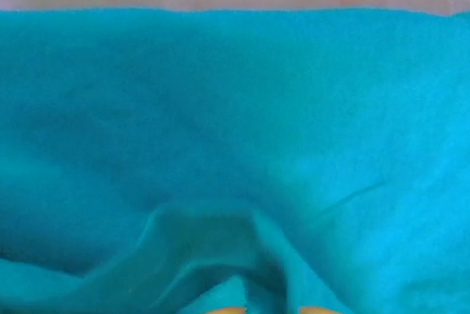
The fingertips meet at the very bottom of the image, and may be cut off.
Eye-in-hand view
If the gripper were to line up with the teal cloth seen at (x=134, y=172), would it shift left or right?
left
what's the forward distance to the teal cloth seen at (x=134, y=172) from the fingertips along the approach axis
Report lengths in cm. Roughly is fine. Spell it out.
three centimetres
